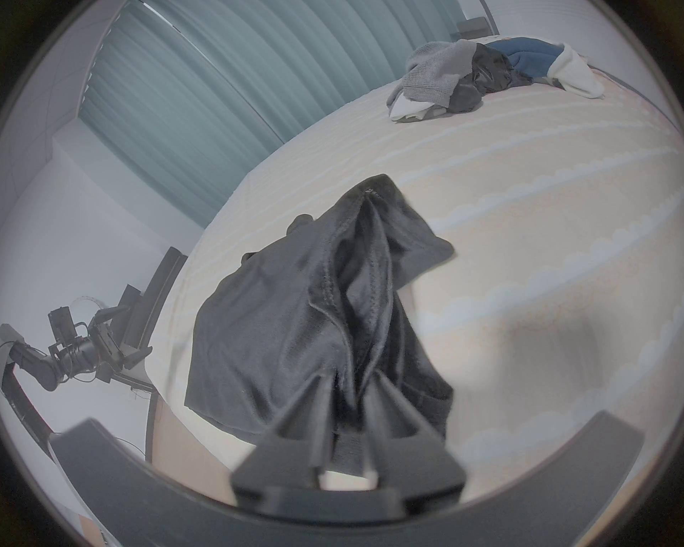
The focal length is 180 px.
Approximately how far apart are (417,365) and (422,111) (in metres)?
0.37

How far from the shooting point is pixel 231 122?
43.48 inches

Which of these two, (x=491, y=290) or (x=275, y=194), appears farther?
(x=275, y=194)

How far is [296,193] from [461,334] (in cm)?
35.0

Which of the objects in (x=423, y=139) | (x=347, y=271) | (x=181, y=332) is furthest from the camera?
(x=181, y=332)

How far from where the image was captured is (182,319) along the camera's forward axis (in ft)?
1.26

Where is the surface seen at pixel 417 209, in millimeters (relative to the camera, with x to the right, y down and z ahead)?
(69, -59, 158)

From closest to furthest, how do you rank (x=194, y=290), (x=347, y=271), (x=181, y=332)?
(x=347, y=271), (x=181, y=332), (x=194, y=290)

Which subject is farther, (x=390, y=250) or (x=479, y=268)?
(x=390, y=250)

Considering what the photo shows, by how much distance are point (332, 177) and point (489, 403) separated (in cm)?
33.1

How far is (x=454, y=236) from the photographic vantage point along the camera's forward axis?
12.5cm

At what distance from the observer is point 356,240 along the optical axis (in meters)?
0.16

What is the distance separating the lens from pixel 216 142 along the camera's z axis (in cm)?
122.8

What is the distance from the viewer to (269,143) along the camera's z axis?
1.29m

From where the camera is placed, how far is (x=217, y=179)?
5.027 ft

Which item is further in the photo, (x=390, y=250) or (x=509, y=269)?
(x=390, y=250)

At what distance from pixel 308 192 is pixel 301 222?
11.5 cm

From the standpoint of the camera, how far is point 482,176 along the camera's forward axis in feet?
0.44

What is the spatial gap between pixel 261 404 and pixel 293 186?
393mm

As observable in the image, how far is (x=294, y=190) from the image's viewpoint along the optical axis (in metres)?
0.36

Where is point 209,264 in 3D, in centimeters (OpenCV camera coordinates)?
(-37.1, -2.7, 45.2)

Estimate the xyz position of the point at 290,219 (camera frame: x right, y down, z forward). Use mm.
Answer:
(-83, -87, 286)

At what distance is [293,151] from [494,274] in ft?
2.63
